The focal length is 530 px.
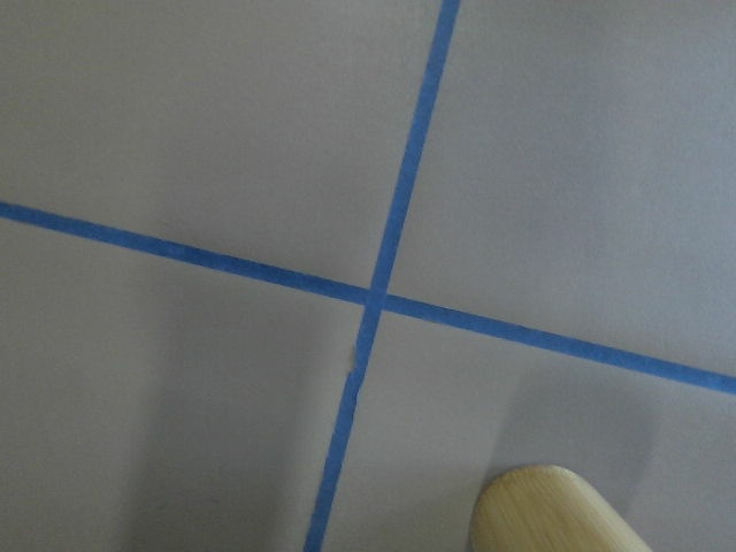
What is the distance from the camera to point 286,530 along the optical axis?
31.2 cm

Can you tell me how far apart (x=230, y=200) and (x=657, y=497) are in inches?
11.92

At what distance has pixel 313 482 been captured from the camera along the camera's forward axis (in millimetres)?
311

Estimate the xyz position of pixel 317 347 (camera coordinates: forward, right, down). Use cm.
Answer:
(31.0, -3.0, 4.3)

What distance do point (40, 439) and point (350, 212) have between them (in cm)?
22.6

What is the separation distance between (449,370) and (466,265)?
6.2 cm

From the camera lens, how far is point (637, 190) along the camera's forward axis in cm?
30.7

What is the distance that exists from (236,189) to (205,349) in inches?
3.74

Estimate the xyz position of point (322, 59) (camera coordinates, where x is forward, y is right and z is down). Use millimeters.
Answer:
(307, -27, -124)

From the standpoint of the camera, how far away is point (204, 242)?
12.17 inches

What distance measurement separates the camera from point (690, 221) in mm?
307

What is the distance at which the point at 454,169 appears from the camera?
30.7cm

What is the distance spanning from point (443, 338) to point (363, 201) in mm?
92

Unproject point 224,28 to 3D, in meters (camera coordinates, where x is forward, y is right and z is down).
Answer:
(0.307, -0.083, -0.142)

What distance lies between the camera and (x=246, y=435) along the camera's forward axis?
1.020 feet

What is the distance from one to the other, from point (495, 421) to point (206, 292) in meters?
0.184

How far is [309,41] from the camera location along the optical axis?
0.306 m

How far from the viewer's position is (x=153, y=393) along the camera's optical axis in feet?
1.021
